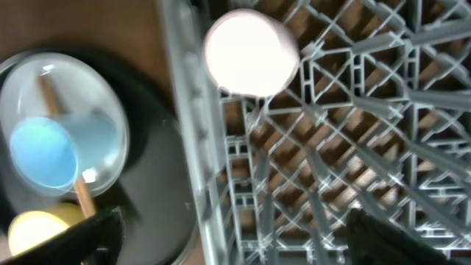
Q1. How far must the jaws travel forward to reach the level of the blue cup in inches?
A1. 5.5

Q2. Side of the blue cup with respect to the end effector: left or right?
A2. left

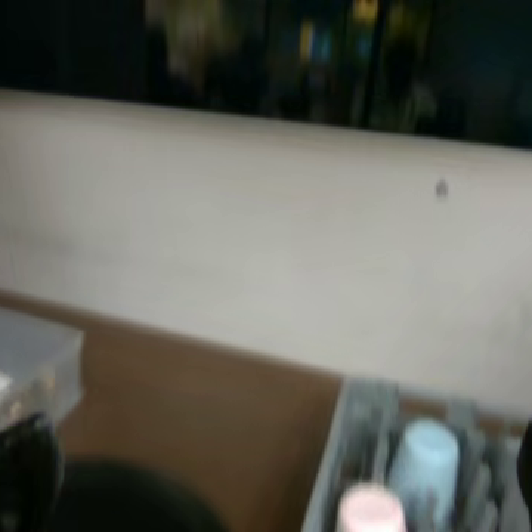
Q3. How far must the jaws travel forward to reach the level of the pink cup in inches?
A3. 8.8

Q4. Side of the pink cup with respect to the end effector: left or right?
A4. right

